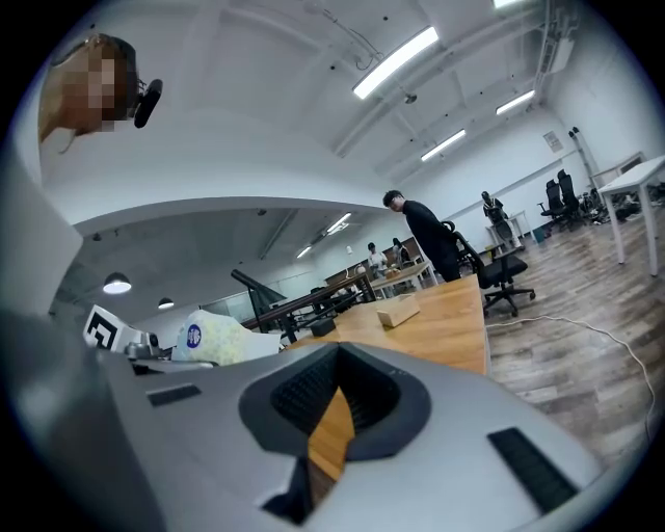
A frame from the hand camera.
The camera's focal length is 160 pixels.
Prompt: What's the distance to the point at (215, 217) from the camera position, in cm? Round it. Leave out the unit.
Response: 332

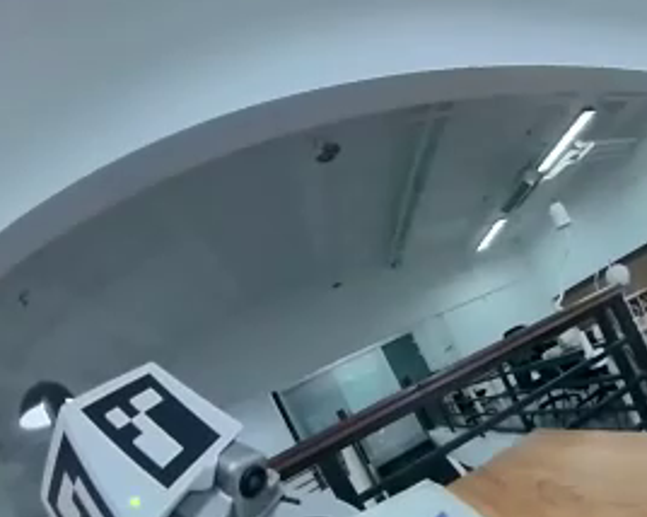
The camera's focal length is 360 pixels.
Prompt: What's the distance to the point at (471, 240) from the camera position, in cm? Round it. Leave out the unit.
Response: 639

